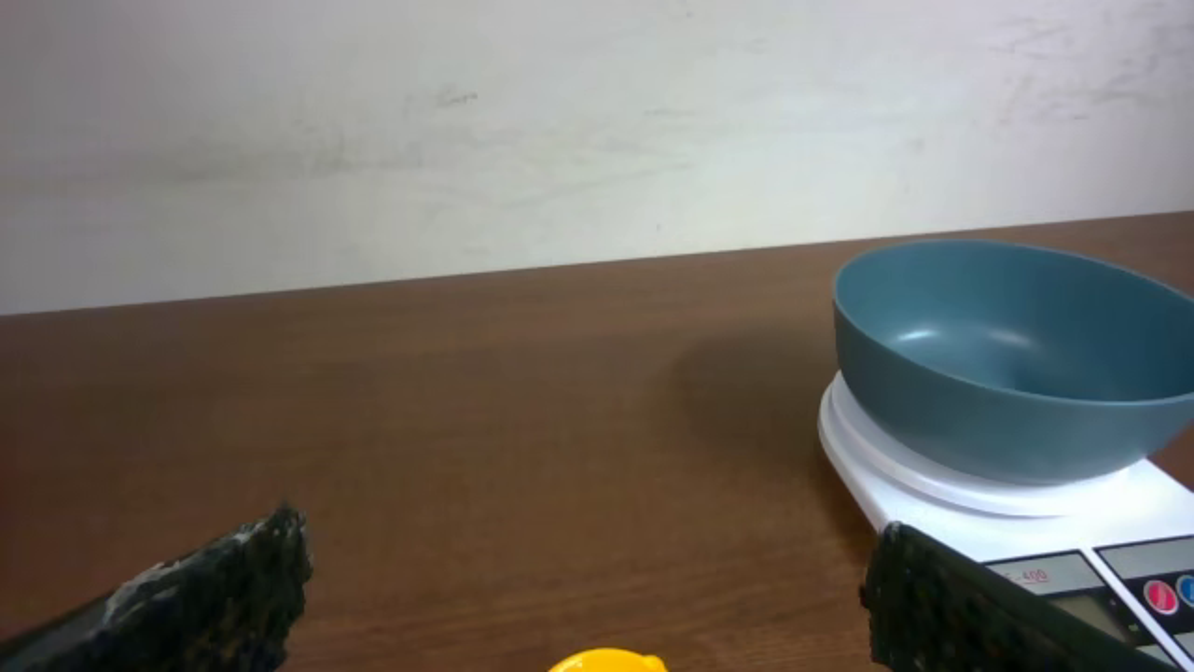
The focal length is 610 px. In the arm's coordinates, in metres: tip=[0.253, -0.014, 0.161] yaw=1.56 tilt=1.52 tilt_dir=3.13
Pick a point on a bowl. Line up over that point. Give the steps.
Bowl: pixel (1017, 344)
Spot straight below the gripper: below the image
Gap right in the image ≈ 0.246 m
Gap up in the image ≈ 0.248 m
Image right, in the arm's axes = (cos(yaw), sin(yaw)) = (cos(1.56), sin(1.56)) = (0.011, 1.000)
Image up, in the arm's axes = (-sin(yaw), cos(yaw)) = (-1.000, 0.011)
Move = gap right * image right + gap up * image up = 0.246 * (0.011, 1.000) + 0.248 * (-1.000, 0.011) = (-0.245, 0.249) m
Goal = tip + move = (0.253, -0.014) + (-0.245, 0.249) = (0.008, 0.235) m
Length of the move = sqrt((-0.245)^2 + 0.249^2) = 0.349 m
Lined up already (within 0.02 m)? 0.349 >= 0.02, so no
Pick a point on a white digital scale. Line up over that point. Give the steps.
White digital scale: pixel (1088, 540)
Spot straight below the gripper: below the image
Gap right in the image ≈ 0.214 m
Gap up in the image ≈ 0.126 m
Image right, in the arm's axes = (cos(yaw), sin(yaw)) = (cos(1.56), sin(1.56)) = (0.011, 1.000)
Image up, in the arm's axes = (-sin(yaw), cos(yaw)) = (-1.000, 0.011)
Move = gap right * image right + gap up * image up = 0.214 * (0.011, 1.000) + 0.126 * (-1.000, 0.011) = (-0.124, 0.215) m
Goal = tip + move = (0.253, -0.014) + (-0.124, 0.215) = (0.129, 0.201) m
Length of the move = sqrt((-0.124)^2 + 0.215^2) = 0.248 m
Lined up already (within 0.02 m)? 0.248 >= 0.02, so no
